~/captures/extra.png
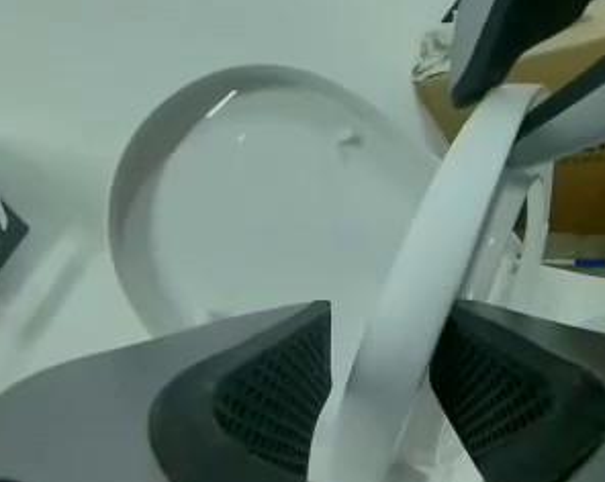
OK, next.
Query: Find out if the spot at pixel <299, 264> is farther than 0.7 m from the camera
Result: No.
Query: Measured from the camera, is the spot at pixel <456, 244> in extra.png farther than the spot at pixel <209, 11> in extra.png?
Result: No.
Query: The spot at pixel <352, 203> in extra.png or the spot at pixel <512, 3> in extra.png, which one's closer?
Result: spot at pixel <512, 3> in extra.png
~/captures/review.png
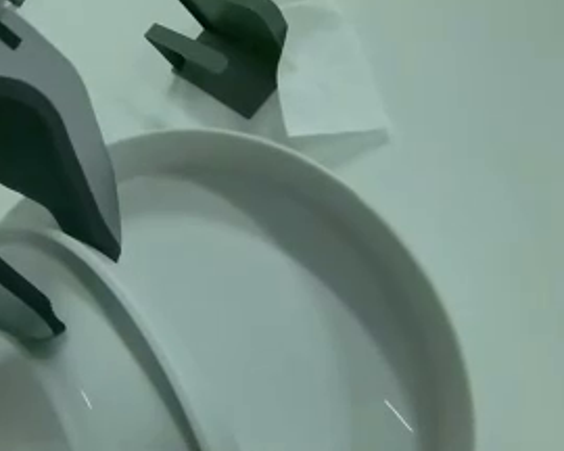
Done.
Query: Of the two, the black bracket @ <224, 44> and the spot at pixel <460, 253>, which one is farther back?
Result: black bracket @ <224, 44>
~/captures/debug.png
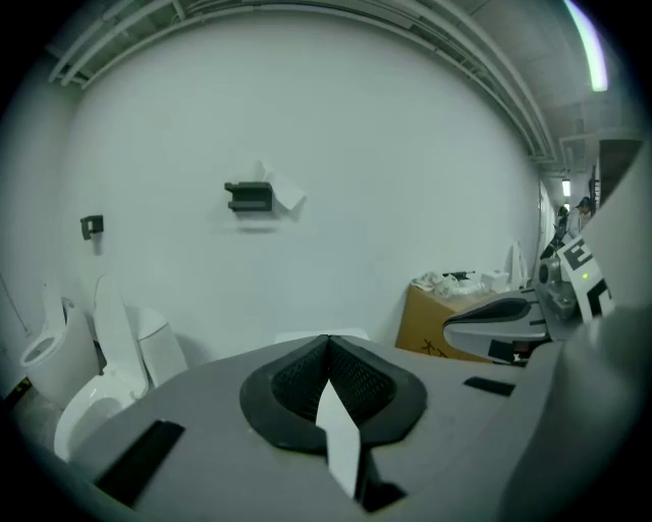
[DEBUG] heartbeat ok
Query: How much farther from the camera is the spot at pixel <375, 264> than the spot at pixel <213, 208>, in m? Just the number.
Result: 0.192
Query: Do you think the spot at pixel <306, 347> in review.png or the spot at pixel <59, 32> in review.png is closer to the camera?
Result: spot at pixel <306, 347> in review.png
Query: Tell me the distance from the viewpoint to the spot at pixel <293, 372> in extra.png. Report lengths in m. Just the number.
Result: 0.085
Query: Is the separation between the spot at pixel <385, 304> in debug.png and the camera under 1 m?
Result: Yes.
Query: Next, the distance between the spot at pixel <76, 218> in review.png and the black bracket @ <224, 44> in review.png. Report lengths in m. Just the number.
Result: 0.356
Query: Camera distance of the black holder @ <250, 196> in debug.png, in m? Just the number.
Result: 0.549
